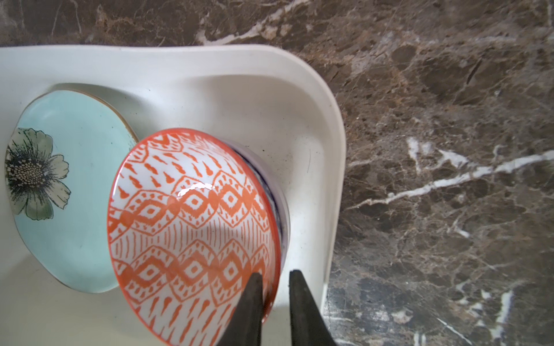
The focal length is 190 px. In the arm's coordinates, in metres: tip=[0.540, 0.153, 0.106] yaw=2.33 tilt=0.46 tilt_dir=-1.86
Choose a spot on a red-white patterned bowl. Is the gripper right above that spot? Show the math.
Red-white patterned bowl: at (193, 232)
Going straight down, the gripper lands at: (274, 282)
Offset right in the picture: about -0.072 m
Offset up in the picture: about 0.003 m
Picture right, in the arm's axes = (cos(yaw), sin(yaw)) = (cos(2.33), sin(2.33)) = (-0.688, 0.725)
Picture up, in the arm's axes = (-sin(yaw), cos(yaw)) = (-0.725, -0.688)
Move = offset right * picture right + offset up * picture up = -0.072 * (-0.688, 0.725) + 0.003 * (-0.725, -0.688) = (0.047, -0.054) m
New position = tip + move = (0.540, 0.153) + (0.047, -0.054) = (0.587, 0.099) m
Distance to move = sqrt(0.047^2 + (-0.054)^2) = 0.072 m
Lined up (within 0.02 m)? 0.072 >= 0.02, so no
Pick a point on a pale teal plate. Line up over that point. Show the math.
Pale teal plate: at (72, 142)
Going straight down, the gripper lands at: (274, 282)
Offset right in the picture: about -0.244 m
Offset up in the picture: about 0.071 m
Picture right, in the arm's axes = (cos(yaw), sin(yaw)) = (cos(2.33), sin(2.33)) = (-0.688, 0.725)
Picture up, in the arm's axes = (-sin(yaw), cos(yaw)) = (-0.725, -0.688)
Move = offset right * picture right + offset up * picture up = -0.244 * (-0.688, 0.725) + 0.071 * (-0.725, -0.688) = (0.116, -0.226) m
New position = tip + move = (0.540, 0.153) + (0.116, -0.226) = (0.656, -0.073) m
Distance to move = sqrt(0.116^2 + (-0.226)^2) = 0.254 m
Lined up before the move (within 0.02 m)? 0.254 >= 0.02, so no
